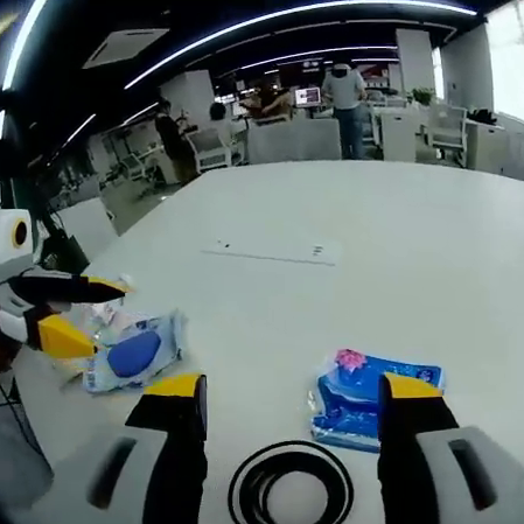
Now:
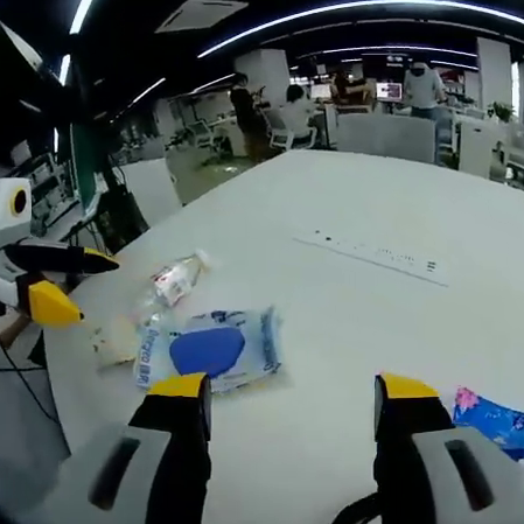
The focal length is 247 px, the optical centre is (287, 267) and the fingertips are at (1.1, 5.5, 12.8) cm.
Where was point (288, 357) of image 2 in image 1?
[194, 347]
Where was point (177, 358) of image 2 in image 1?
[114, 364]
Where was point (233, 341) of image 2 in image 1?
[151, 342]
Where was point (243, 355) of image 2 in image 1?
[159, 351]
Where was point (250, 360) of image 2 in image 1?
[163, 353]
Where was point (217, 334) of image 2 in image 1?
[139, 339]
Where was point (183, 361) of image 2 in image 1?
[118, 365]
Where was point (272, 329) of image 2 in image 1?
[176, 326]
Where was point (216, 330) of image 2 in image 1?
[139, 336]
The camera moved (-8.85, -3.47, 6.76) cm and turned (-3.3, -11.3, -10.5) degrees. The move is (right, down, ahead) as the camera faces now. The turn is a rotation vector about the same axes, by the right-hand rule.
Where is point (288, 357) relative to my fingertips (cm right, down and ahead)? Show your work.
Same point in image 1: (194, 347)
Lens distortion: too large to triangulate
Depth ≈ 28.6 cm
Right of the camera ≈ 0.2 cm
Down from the camera ≈ 11.0 cm
Offset = (right, down, depth) - fingertips = (0.2, 11.0, 28.6) - (1.1, 5.5, 12.8) = (-0.9, 5.5, 15.8) cm
Between the fingers? no
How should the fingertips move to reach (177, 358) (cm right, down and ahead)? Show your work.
Same point in image 1: (114, 364)
Lens distortion: too large to triangulate
Depth ≈ 29.3 cm
Right of the camera ≈ -14.8 cm
Down from the camera ≈ 12.4 cm
Offset = (right, down, depth) - fingertips = (-14.8, 12.4, 29.3) - (1.1, 5.5, 12.8) = (-15.9, 6.9, 16.5) cm
Between the fingers? no
